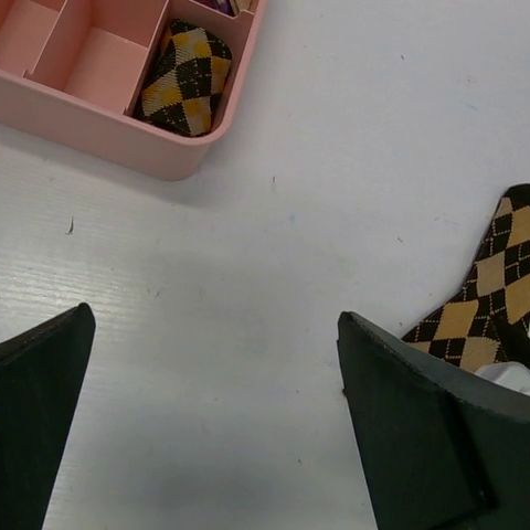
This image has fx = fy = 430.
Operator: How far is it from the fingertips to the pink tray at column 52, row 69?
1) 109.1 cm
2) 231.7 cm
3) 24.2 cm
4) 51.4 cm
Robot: 3
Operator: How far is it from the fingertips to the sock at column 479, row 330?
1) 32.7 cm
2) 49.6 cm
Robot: 1
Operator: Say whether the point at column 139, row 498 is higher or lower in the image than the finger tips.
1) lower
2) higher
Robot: 1
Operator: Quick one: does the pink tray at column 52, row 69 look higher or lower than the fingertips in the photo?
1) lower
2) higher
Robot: 2
